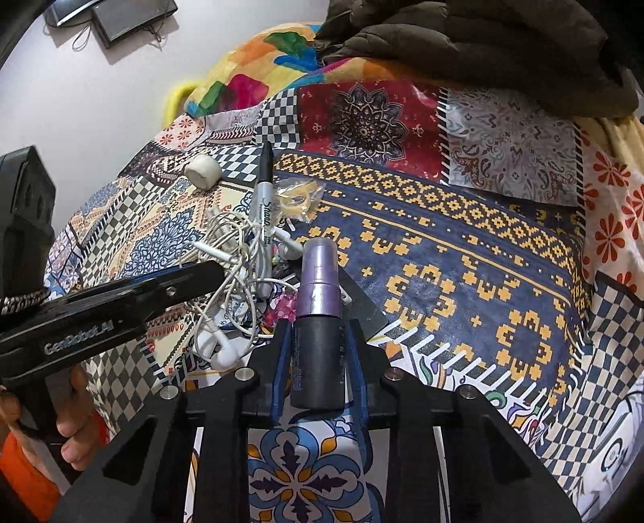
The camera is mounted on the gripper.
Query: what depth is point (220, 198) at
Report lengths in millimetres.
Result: That's 233 millimetres.
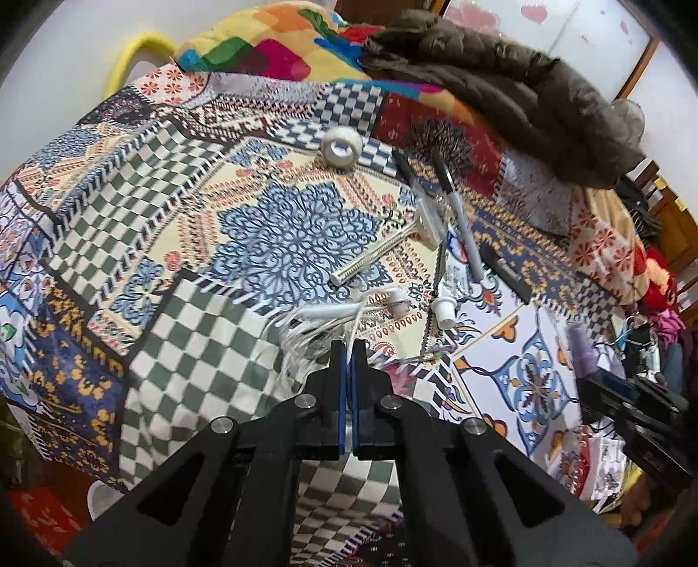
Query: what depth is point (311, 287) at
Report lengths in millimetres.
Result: That's 178 millimetres.
